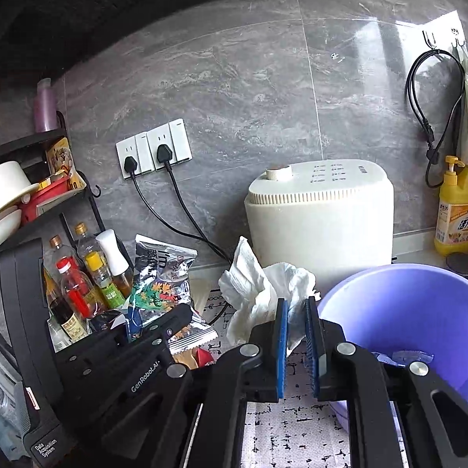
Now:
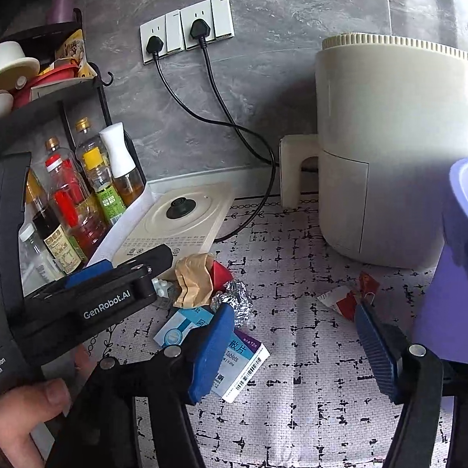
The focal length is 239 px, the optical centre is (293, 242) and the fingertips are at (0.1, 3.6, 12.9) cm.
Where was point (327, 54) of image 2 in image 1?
[250, 210]
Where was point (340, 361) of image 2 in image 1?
[285, 410]
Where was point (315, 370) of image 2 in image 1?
[268, 416]
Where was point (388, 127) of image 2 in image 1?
[297, 263]
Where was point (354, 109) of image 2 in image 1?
[272, 252]
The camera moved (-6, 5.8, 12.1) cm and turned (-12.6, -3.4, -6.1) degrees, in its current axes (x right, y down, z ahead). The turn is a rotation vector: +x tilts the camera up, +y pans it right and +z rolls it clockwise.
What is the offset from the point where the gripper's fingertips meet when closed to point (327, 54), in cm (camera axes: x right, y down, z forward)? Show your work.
Match in image 1: (250, 210)
Lens distortion: too large to triangulate
Depth by eye: about 16.1 cm
Right of the camera: about 3.0 cm
Down from the camera: about -16.5 cm
From the fingertips = (right, down, depth) - fingertips = (3.0, -16.5, 16.1) - (0.1, 3.6, 12.9) = (2.9, -20.1, 3.2) cm
Is that point where the fingertips would close? no
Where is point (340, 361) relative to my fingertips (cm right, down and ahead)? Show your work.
Match in image 1: (285, 410)
Lens distortion: too large to triangulate
Depth by eye: about 20.3 cm
Right of the camera: about 4.5 cm
Down from the camera: about 11.2 cm
From the fingertips = (right, down, depth) - fingertips = (4.5, 11.2, 20.3) - (0.1, 3.6, 12.9) = (4.4, 7.6, 7.4) cm
Is that point where the fingertips would close? no
